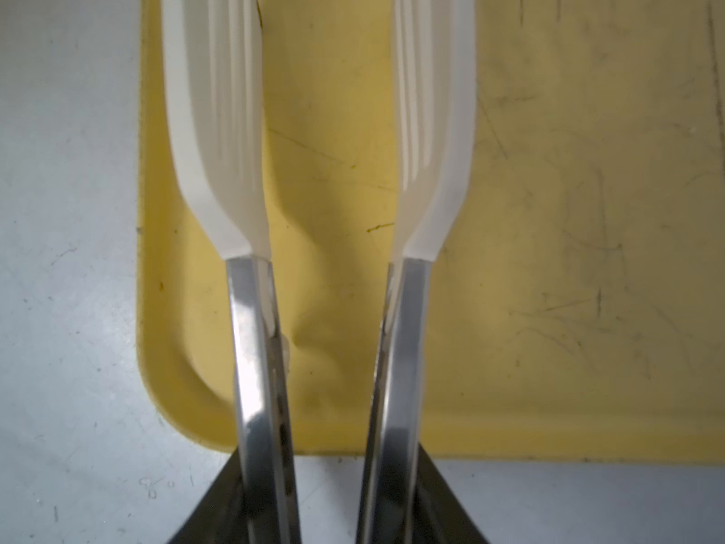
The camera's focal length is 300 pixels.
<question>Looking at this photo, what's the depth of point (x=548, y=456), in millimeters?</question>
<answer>It's 118 mm away.</answer>
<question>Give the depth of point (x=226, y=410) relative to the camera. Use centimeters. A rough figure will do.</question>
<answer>About 11 cm.</answer>
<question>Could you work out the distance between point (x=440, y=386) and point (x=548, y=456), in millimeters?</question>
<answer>approx 45 mm</answer>
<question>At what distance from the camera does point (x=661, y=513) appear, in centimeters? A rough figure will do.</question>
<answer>Depth: 13 cm.</answer>
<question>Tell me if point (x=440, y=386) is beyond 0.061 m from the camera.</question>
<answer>yes</answer>
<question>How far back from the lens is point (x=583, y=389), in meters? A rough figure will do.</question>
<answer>Its depth is about 0.12 m.</answer>
